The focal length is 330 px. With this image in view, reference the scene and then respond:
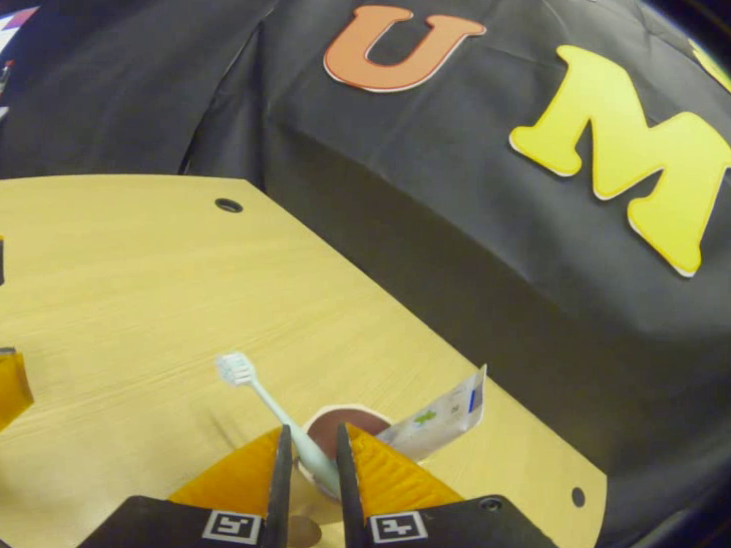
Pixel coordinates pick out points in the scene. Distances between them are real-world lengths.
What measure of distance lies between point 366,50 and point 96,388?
78.2cm

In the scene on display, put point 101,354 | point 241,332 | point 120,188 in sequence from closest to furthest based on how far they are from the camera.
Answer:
point 101,354, point 241,332, point 120,188

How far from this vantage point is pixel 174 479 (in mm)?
147

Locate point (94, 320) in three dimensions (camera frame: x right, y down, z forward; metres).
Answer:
(-0.253, 0.047, 0.221)

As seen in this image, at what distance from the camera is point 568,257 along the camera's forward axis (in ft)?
1.32

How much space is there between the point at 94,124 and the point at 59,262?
0.66 m

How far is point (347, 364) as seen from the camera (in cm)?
35.7

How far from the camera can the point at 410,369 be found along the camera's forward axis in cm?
40.9

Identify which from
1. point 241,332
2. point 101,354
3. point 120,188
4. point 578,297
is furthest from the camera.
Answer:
point 120,188

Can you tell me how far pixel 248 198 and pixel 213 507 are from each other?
0.70 meters

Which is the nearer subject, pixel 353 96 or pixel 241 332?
pixel 241 332

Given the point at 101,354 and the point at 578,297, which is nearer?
the point at 101,354

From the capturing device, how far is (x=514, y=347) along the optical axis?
467mm

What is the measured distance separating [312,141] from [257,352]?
50.9 centimetres

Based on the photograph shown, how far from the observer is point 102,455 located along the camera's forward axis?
0.13m

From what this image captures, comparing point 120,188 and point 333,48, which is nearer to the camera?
point 120,188

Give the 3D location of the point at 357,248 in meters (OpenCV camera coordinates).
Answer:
(-0.014, -0.053, 0.600)

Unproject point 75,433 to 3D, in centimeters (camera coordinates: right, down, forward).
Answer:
(-20.0, 12.7, 12.7)

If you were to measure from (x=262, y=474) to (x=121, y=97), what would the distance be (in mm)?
919

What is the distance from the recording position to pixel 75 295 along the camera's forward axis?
0.739ft

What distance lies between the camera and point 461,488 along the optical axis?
10.07 inches

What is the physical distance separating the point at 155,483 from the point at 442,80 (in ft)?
2.33

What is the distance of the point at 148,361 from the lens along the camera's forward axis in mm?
226
